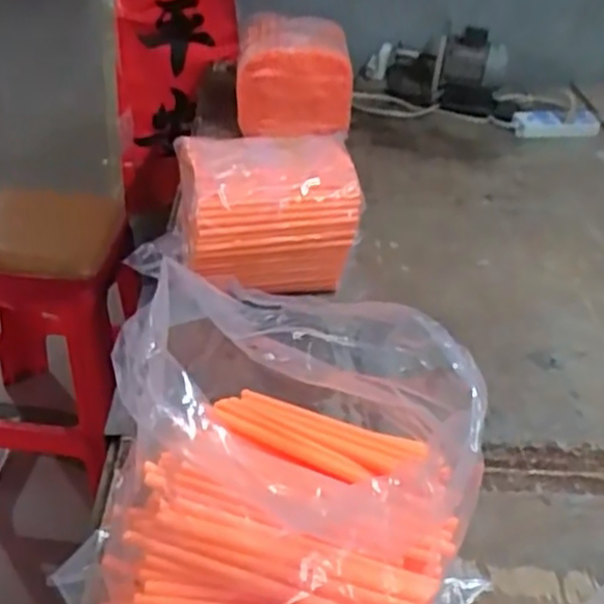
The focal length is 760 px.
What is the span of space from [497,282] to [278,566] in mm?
669

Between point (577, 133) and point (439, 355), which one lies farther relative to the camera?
point (577, 133)

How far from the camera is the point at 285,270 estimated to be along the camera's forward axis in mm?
983

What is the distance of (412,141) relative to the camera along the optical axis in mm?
1425

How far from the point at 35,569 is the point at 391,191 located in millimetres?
1036

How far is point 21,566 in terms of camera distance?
1.544 meters

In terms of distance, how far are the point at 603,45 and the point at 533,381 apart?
96.6 centimetres

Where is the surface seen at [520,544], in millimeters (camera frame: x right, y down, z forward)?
(213, 236, 737)

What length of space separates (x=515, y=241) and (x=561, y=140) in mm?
366

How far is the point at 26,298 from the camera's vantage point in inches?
58.25

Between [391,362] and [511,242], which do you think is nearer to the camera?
[391,362]

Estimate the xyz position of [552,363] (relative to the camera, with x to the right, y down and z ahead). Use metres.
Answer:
(0.309, 0.076, 0.939)

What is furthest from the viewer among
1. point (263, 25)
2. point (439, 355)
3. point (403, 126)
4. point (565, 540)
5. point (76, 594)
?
point (403, 126)

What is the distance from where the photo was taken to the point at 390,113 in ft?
5.050

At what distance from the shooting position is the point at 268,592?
1.762ft

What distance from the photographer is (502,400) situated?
883 millimetres

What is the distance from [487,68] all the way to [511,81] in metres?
0.068

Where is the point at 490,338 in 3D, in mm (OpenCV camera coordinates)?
(241, 47, 975)

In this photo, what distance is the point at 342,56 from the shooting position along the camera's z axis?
130.8 cm

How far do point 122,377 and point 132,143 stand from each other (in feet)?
4.535

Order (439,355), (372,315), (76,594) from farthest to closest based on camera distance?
(76,594) → (372,315) → (439,355)

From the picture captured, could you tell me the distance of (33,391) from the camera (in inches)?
71.62
